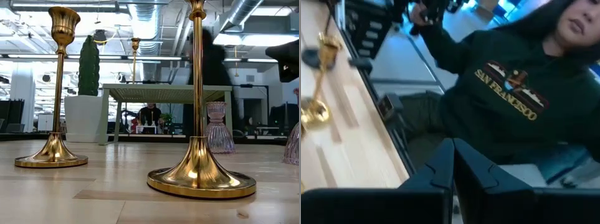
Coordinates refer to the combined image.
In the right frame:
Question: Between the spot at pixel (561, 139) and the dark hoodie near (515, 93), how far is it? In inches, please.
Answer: 6.9 inches

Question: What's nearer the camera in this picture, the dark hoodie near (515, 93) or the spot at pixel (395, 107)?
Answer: the spot at pixel (395, 107)

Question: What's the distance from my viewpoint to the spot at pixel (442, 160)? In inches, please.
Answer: 3.1 inches

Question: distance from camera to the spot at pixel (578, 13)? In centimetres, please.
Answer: 55.0 centimetres

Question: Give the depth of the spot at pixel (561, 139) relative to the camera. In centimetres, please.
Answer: 57.8 centimetres

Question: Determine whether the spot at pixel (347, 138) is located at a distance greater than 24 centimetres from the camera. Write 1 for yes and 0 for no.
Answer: 1

